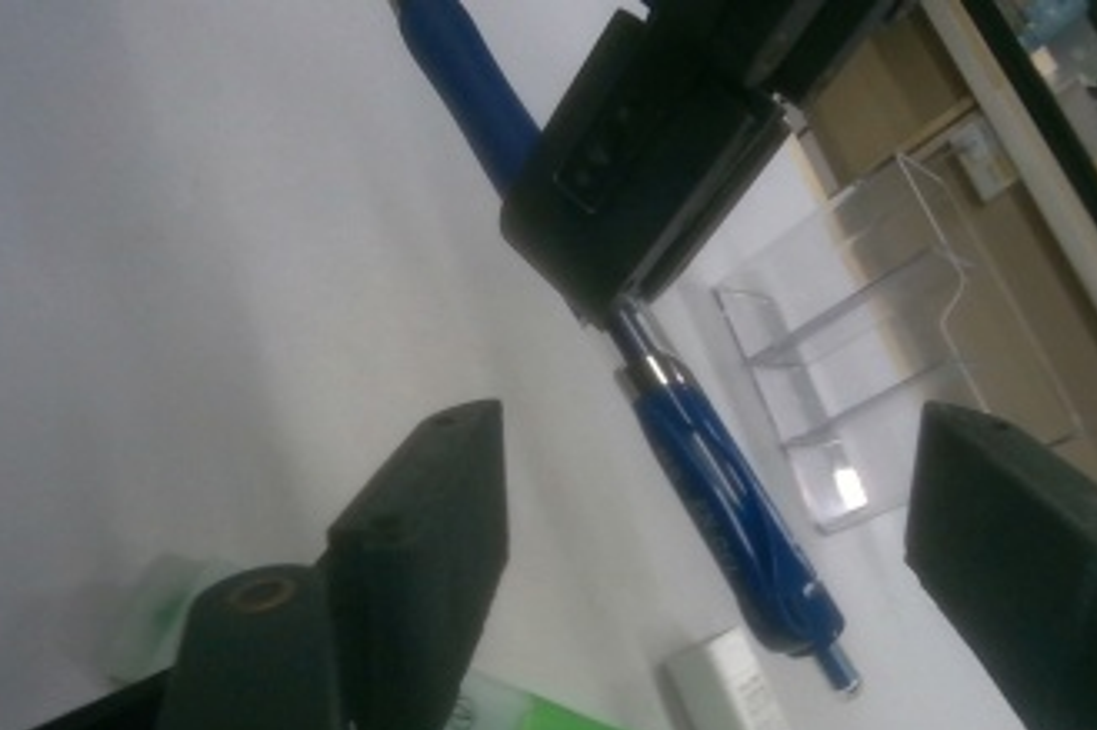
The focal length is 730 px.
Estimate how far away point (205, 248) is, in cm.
17.3
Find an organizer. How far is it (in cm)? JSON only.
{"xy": [875, 325], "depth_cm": 29.1}
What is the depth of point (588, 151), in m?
0.100
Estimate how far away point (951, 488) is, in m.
0.091
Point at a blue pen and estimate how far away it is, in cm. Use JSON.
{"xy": [791, 615], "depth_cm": 11.2}
